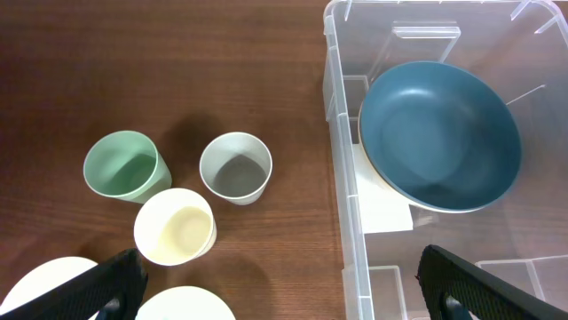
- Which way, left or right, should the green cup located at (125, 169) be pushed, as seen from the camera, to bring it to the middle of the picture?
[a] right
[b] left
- a
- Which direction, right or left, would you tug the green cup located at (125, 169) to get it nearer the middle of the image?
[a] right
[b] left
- a
